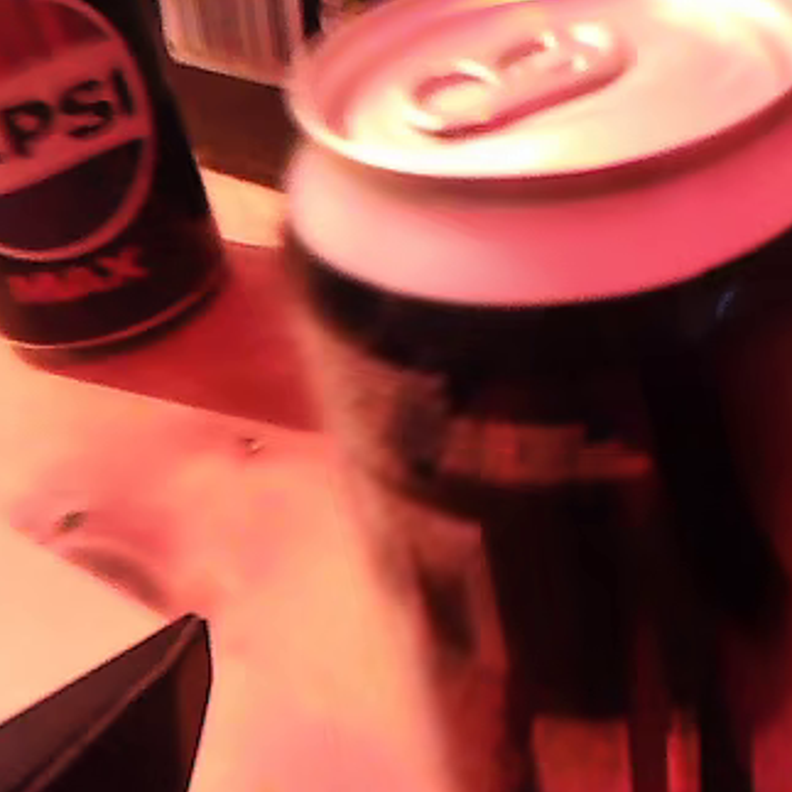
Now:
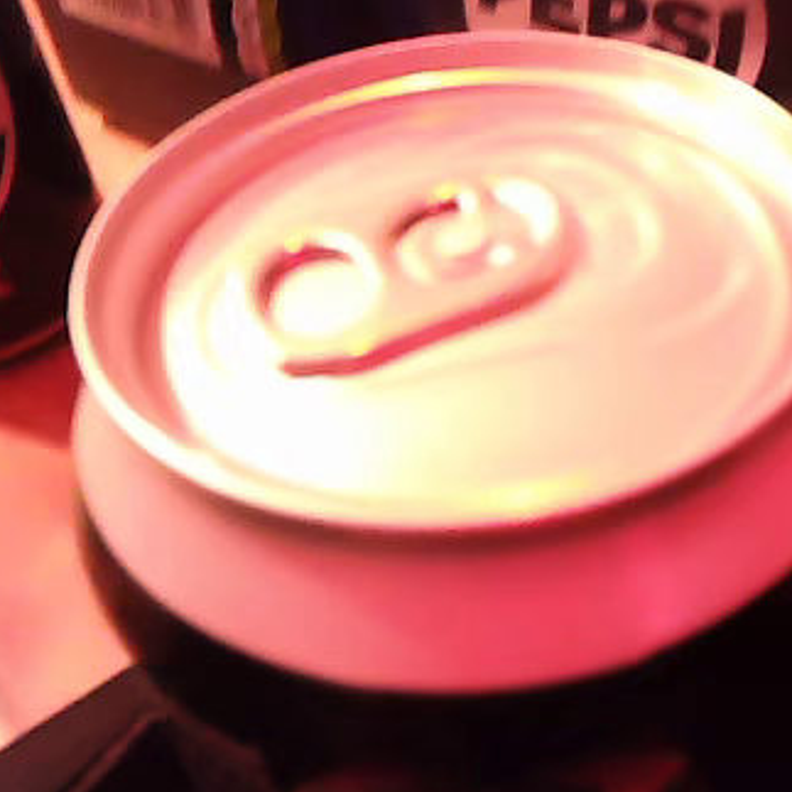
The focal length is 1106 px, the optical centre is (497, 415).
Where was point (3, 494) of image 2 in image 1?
[138, 437]
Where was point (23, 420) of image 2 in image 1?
[150, 384]
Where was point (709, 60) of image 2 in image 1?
hidden
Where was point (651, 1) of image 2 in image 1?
out of view
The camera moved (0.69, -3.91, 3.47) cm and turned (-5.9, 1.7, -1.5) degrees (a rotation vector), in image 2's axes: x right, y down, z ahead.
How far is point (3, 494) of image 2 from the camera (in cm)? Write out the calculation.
Same point in image 1: (138, 437)
Lens distortion: small
Without the rotation = (138, 437) rotated by (5.9, -1.7, 1.5) degrees = (101, 313)
Disparity in y = 313 - 494 = -181 px
Pixels from centre = 313 - 415 = -102 px
Depth = (focal length * move down - pixels from centre * move ahead) / disparity = (1106 * (-3.91) - (-102) * 3.47) / (-181) = (-4324.46 - (-353.94)) / (-181) = -3970.52 / (-181) = 21.9 cm
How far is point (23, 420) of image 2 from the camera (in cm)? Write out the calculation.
Same point in image 1: (150, 384)
Lens distortion: small
Without the rotation = (150, 384) rotated by (5.9, -1.7, 1.5) degrees = (113, 259)
Disparity in y = 259 - 420 = -161 px
Pixels from centre = 259 - 415 = -156 px
Depth = (focal length * move down - pixels from centre * move ahead) / disparity = (1106 * (-3.91) - (-156) * 3.47) / (-161) = (-4324.46 - (-541.32)) / (-161) = -3783.14 / (-161) = 23.5 cm
